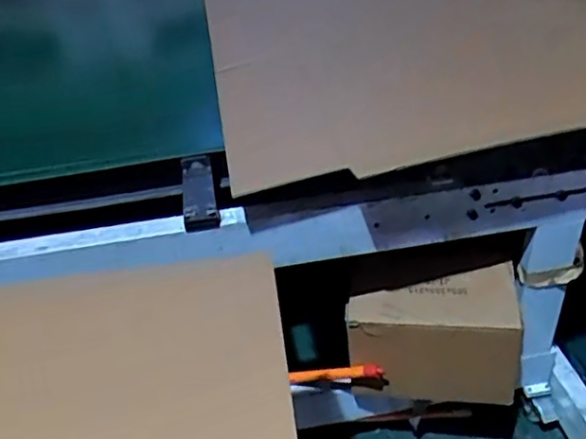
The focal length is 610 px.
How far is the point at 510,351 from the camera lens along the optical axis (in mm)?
1336

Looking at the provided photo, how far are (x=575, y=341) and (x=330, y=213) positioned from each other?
1146 mm

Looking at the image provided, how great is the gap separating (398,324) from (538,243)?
0.34 m

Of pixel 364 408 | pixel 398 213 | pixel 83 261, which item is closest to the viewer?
pixel 83 261

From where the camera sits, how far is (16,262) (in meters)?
1.03

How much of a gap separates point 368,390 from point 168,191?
0.64 meters

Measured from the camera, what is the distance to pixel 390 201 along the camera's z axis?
1159 millimetres

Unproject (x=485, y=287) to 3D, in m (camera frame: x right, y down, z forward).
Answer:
(0.427, 0.150, 1.348)

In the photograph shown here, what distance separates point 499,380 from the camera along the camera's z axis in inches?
53.69

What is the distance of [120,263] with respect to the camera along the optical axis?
1.07 metres

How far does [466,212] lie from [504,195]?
84 millimetres

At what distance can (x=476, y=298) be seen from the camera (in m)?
1.34

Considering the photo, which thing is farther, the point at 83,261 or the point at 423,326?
the point at 423,326

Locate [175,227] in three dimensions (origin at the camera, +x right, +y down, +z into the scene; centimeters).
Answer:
(-21.4, 1.5, 110.8)

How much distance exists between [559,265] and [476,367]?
0.29 m

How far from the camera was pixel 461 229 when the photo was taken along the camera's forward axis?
1.23 metres

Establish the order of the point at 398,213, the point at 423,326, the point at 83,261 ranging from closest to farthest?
the point at 83,261 → the point at 398,213 → the point at 423,326

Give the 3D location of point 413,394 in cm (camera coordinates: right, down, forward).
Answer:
(27.1, 39.4, 137.0)

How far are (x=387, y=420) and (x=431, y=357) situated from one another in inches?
12.26

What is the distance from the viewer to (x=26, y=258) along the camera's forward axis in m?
1.03

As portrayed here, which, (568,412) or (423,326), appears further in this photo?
(568,412)

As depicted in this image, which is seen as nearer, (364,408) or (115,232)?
(115,232)

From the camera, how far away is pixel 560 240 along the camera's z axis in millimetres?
1295
